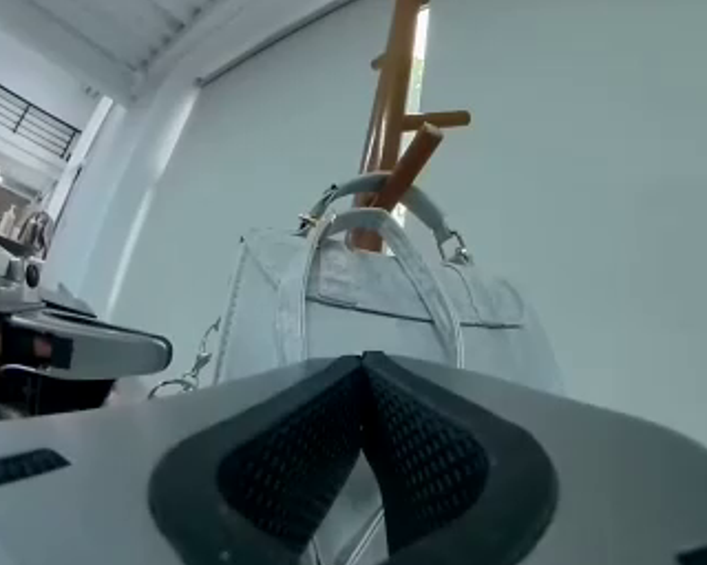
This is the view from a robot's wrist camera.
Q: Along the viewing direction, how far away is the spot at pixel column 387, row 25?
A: That's 935 millimeters.
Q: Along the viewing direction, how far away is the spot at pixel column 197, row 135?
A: That's 1614 millimeters.
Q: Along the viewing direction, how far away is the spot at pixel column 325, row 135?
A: That's 972 millimeters.
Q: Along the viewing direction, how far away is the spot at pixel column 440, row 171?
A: That's 704 millimeters.
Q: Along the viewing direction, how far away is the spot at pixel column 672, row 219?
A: That's 433 millimeters.
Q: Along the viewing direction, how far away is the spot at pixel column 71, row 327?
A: That's 168 millimeters.
